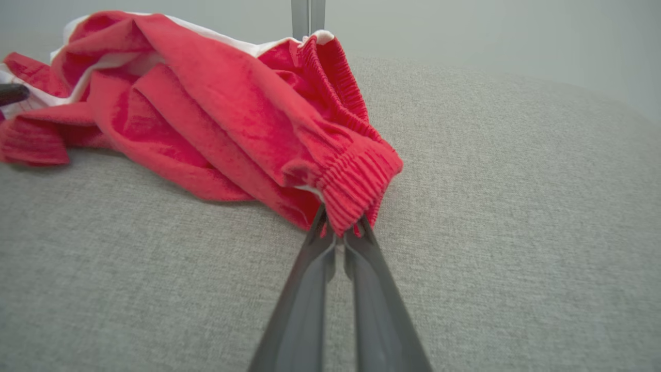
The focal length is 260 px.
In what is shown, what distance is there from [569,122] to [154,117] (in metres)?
0.34

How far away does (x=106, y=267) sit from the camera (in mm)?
117

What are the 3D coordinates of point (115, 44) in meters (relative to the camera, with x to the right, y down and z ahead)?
(-0.121, -0.079, 0.138)

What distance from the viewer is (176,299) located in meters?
0.11

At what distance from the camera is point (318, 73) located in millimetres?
162

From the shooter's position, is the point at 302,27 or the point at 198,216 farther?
the point at 302,27

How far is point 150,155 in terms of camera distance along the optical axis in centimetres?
13.1

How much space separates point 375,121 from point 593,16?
2.045 ft

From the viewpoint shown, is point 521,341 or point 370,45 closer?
point 521,341

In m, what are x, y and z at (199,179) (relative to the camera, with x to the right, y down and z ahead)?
(-0.070, -0.003, 0.135)

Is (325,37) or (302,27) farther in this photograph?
(302,27)

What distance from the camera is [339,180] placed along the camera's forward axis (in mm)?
88

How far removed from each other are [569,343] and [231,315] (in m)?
0.15

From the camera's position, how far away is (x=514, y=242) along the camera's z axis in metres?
0.14

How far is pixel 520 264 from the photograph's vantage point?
0.13 metres

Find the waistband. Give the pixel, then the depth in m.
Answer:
(357, 175), 0.088 m

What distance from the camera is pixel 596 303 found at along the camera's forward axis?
4.84 inches

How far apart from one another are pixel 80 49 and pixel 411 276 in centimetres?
22.3
